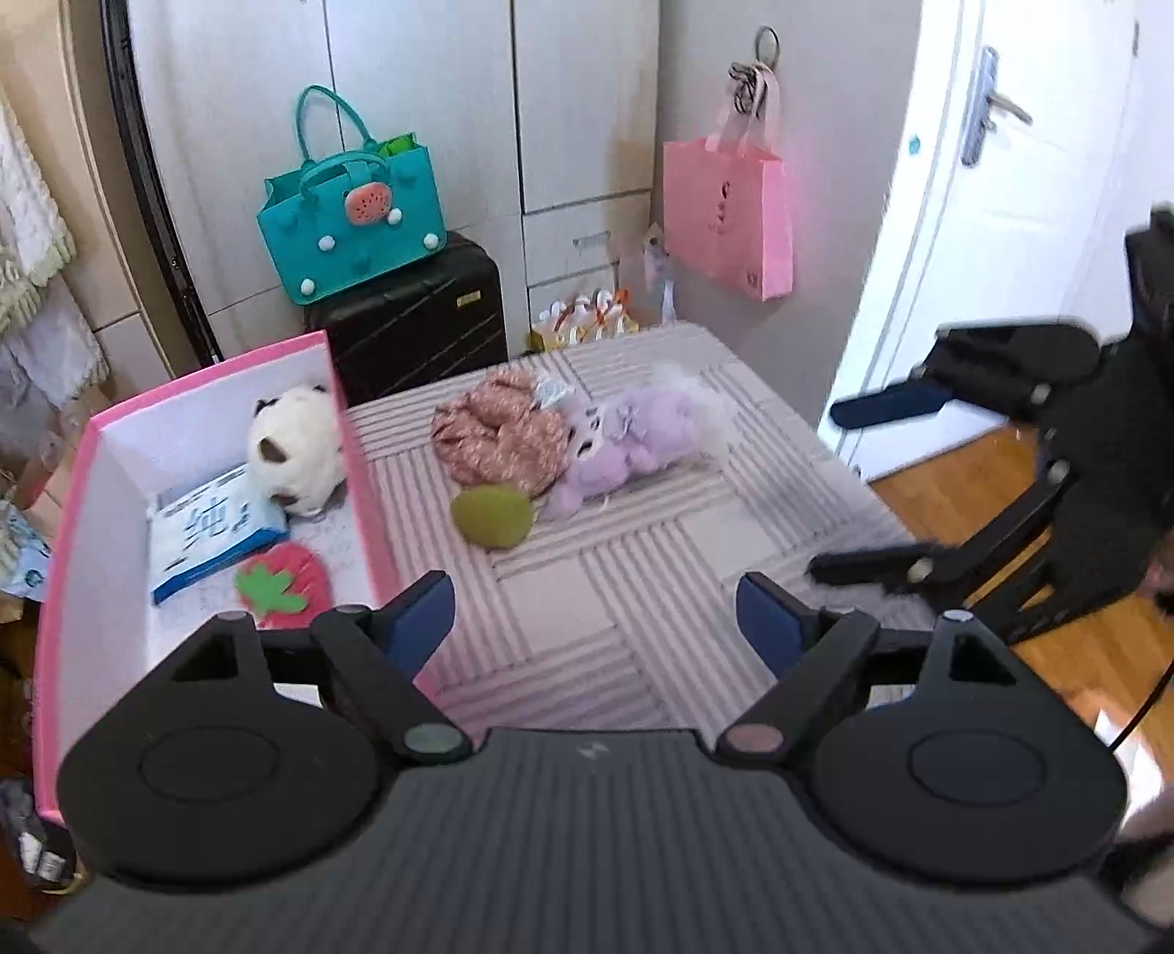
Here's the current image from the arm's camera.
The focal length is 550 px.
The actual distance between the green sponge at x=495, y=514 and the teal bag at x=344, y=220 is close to 67 centimetres.
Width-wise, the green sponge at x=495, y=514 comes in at 5 centimetres.
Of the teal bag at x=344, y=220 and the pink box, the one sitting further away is the teal bag.
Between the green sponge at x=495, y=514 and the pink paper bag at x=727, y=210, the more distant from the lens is the pink paper bag.
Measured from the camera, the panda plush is 30 centimetres away.
